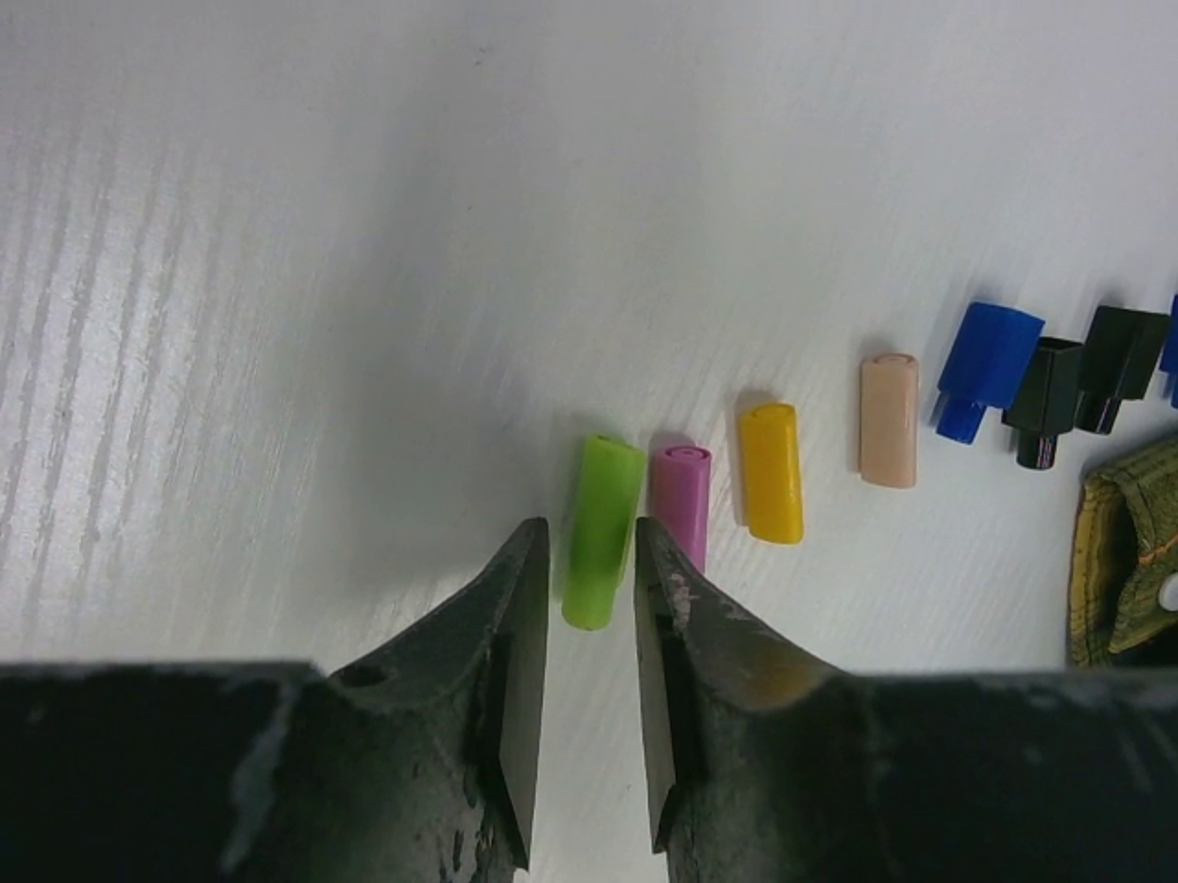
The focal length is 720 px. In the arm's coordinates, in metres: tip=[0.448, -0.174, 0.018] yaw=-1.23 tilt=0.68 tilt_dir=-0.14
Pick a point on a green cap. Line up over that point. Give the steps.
Green cap: at (599, 530)
Going straight down, the gripper lands at: (588, 532)
Gap right in the image ≈ 0.001 m
Gap up in the image ≈ 0.003 m
Image right, in the arm's axes = (cos(yaw), sin(yaw)) = (cos(-1.23), sin(-1.23)) = (0.334, -0.942)
Image up, in the arm's axes = (-sin(yaw), cos(yaw)) = (0.942, 0.334)
Move = gap right × image right + gap up × image up = 0.001 × (0.334, -0.942) + 0.003 × (0.942, 0.334) = (0.003, 0.000) m
Goal = tip + move = (0.448, -0.174) + (0.003, 0.000) = (0.451, -0.174) m
Length of the move = √(0.003² + 0.000²) = 0.003 m
Lined up to begin with (within 0.02 m)? 0.003 < 0.02, so yes
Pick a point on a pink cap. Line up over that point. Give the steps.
Pink cap: at (678, 503)
Going straight down, the gripper lands at: (588, 532)
Gap right in the image ≈ 0.020 m
Gap up in the image ≈ 0.005 m
Image right, in the arm's axes = (cos(yaw), sin(yaw)) = (cos(-1.23), sin(-1.23)) = (0.334, -0.942)
Image up, in the arm's axes = (-sin(yaw), cos(yaw)) = (0.942, 0.334)
Move = gap right × image right + gap up × image up = 0.020 × (0.334, -0.942) + 0.005 × (0.942, 0.334) = (0.011, -0.017) m
Goal = tip + move = (0.448, -0.174) + (0.011, -0.017) = (0.459, -0.191) m
Length of the move = √(0.011² + (-0.017)²) = 0.02025 m
Lined up to begin with (within 0.02 m)? 0.02025 ≥ 0.02, so no
